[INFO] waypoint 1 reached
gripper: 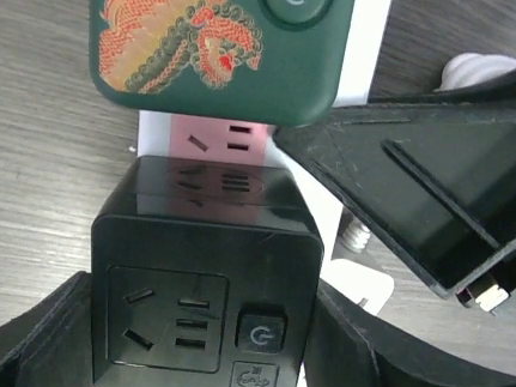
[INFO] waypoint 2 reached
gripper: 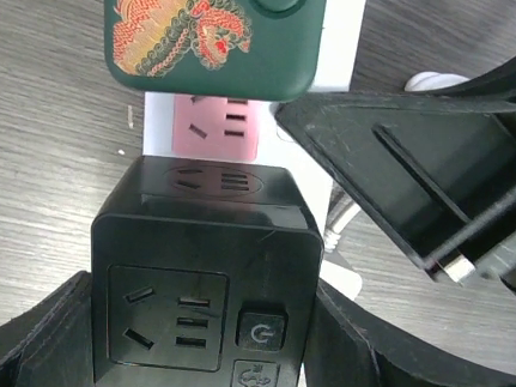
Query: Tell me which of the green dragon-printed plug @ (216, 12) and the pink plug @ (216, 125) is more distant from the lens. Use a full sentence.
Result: Out of the green dragon-printed plug @ (216, 12) and the pink plug @ (216, 125), the one further from the camera is the pink plug.
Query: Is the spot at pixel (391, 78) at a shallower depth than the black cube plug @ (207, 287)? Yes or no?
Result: no
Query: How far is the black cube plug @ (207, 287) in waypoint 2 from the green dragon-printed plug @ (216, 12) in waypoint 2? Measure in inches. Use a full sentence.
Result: From the black cube plug @ (207, 287) in waypoint 2 to the green dragon-printed plug @ (216, 12) in waypoint 2 it is 2.6 inches.
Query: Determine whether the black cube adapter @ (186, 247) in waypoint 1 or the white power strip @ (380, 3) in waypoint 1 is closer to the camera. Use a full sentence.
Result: When the black cube adapter @ (186, 247) in waypoint 1 and the white power strip @ (380, 3) in waypoint 1 are compared by distance to the camera, the closer is the black cube adapter.
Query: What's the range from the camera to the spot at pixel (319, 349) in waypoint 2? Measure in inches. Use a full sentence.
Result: The range from the camera to the spot at pixel (319, 349) in waypoint 2 is 4.5 inches.
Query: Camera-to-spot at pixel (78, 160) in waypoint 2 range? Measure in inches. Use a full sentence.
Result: The camera depth at the spot at pixel (78, 160) in waypoint 2 is 8.7 inches.
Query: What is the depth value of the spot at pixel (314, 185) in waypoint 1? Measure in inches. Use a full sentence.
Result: The camera is separated from the spot at pixel (314, 185) in waypoint 1 by 7.2 inches.
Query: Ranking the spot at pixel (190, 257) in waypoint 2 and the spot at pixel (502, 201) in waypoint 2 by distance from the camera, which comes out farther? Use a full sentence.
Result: Of the two, the spot at pixel (190, 257) in waypoint 2 and the spot at pixel (502, 201) in waypoint 2, the farther is the spot at pixel (502, 201) in waypoint 2.
